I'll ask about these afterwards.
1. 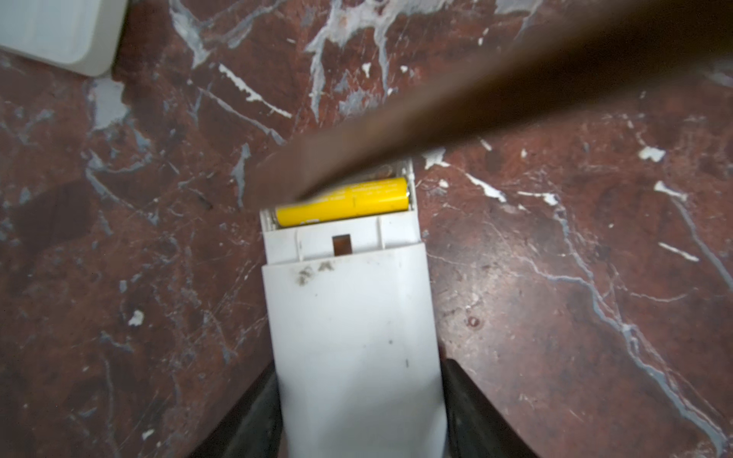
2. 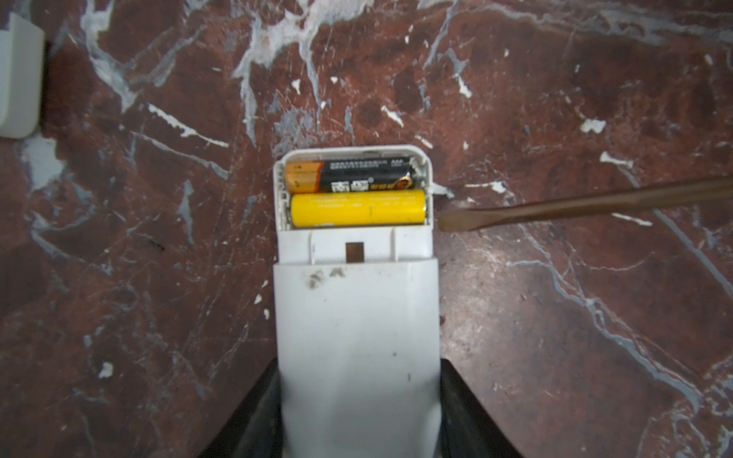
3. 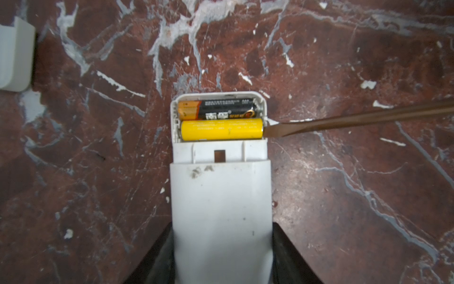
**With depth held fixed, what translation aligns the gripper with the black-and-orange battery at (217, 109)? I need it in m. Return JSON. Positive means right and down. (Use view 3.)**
{"right_m": -0.004, "down_m": -0.064}

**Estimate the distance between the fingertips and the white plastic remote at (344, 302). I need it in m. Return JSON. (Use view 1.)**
{"estimate_m": 0.032}

